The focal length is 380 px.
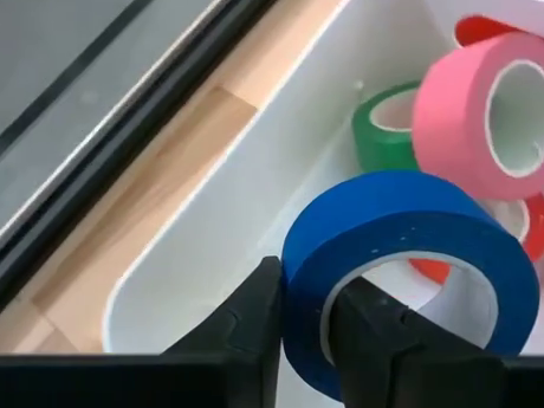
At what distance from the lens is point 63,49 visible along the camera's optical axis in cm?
148.6

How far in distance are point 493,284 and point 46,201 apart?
11.13 inches

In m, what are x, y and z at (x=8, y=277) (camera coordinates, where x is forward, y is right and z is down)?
(0.251, -0.176, 0.049)

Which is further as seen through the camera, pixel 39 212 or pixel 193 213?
pixel 39 212

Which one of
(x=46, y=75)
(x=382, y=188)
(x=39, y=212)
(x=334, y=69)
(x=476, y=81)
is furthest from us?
(x=46, y=75)

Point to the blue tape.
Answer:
(406,271)

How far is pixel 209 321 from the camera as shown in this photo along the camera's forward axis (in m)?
0.069

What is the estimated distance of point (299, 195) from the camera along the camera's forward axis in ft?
0.766

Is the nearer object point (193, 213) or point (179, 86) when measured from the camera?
point (193, 213)

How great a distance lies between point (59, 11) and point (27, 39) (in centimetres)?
17.8

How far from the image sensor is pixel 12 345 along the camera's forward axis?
0.236 m

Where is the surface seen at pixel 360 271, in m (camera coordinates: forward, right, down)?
(0.089, 0.020, 0.016)

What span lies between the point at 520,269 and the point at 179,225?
0.141 meters

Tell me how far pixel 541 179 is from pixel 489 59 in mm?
61

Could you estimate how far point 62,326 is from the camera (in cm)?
23.4

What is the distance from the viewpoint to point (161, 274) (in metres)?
0.185

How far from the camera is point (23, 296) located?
0.250 m

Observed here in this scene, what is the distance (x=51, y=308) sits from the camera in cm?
24.2
